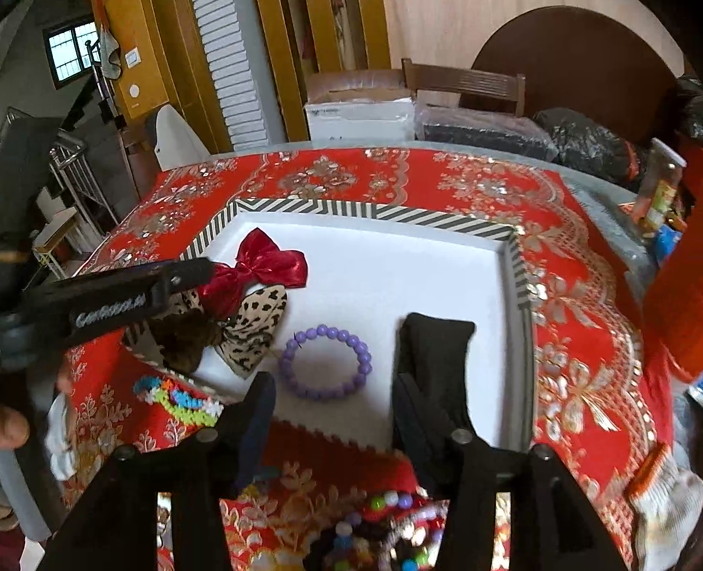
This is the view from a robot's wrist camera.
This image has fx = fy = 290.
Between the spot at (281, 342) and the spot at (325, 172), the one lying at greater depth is the spot at (325, 172).
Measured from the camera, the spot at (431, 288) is 26 cm away.
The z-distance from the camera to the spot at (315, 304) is 25 cm.
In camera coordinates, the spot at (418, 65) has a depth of 67 cm.
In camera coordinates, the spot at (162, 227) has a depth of 40 cm.
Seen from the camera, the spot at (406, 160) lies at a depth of 46 cm.
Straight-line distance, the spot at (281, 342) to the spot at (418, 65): 88 cm.
